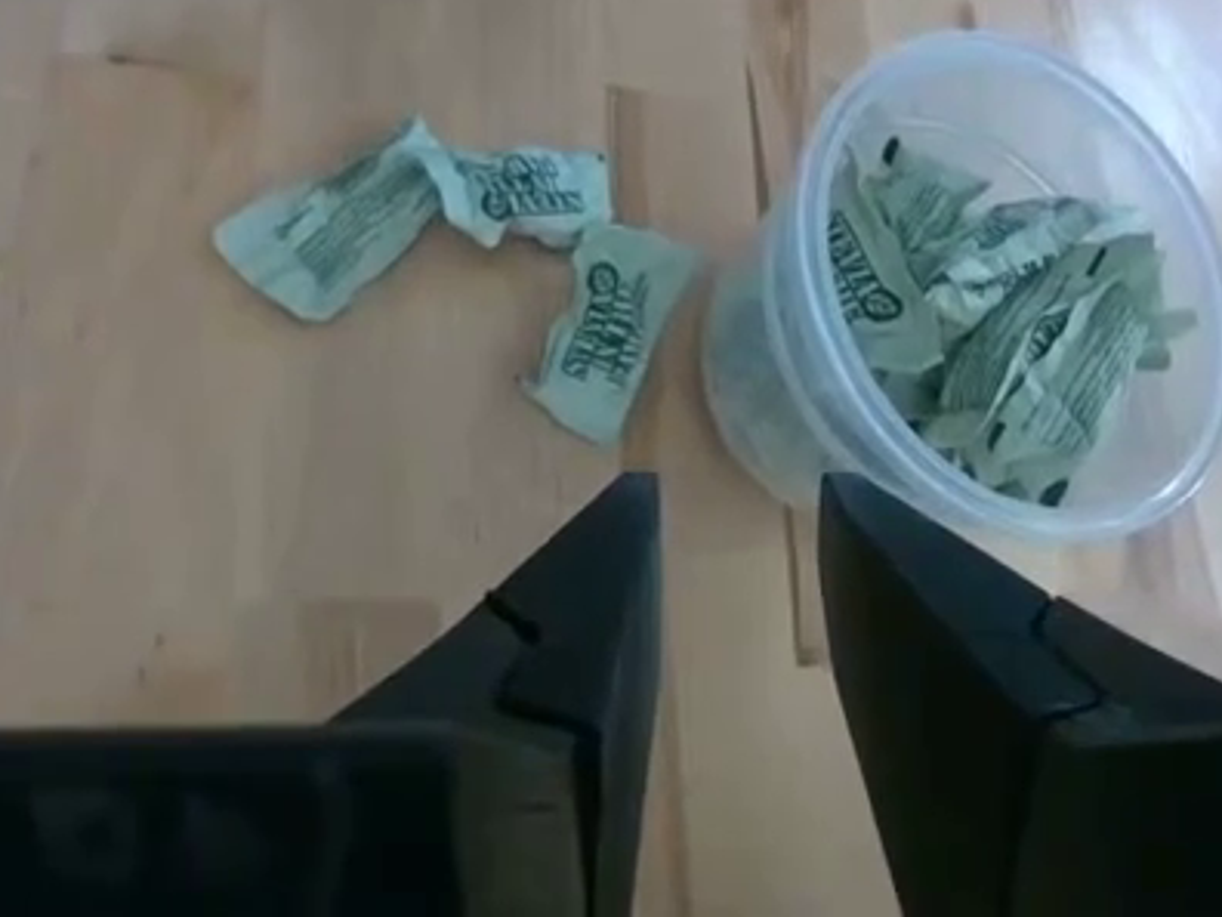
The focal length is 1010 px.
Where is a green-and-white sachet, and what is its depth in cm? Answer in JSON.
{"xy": [634, 267], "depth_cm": 25.2}
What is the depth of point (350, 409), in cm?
22.6
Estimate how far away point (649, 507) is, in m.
0.097
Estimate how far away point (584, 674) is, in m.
0.064
